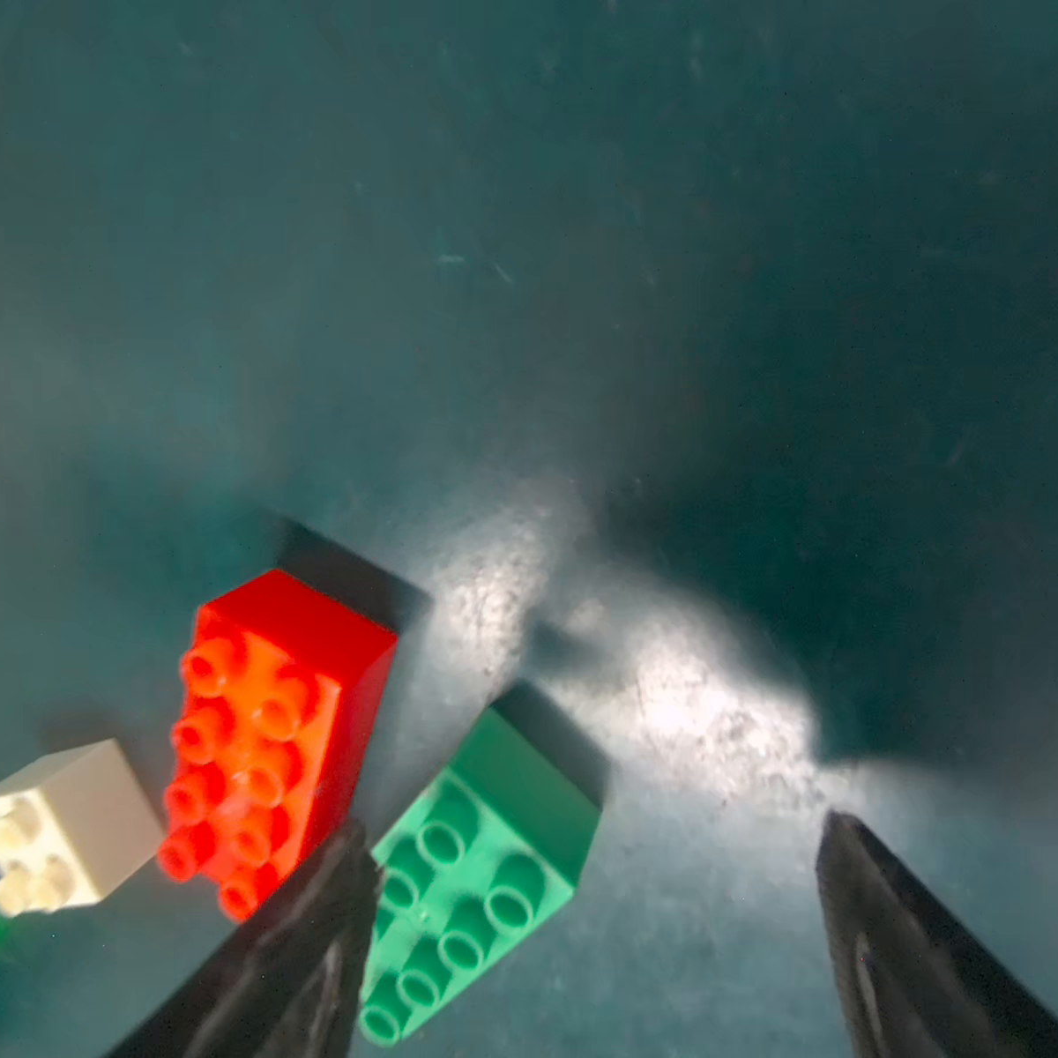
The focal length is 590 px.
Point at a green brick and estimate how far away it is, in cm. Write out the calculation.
Pixel: (483, 853)
Opposite edges: (384, 835), (517, 944)
Span in pixels = √((517 - 384)² + (944 - 835)²) = 172 px
Physical span ≈ 3.1 cm
Depth = focal length · physical span / span in pixels = 590 · 3.1 / 172 = 10.6 cm
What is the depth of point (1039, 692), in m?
0.10
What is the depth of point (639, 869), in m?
0.13
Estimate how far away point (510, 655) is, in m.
0.12
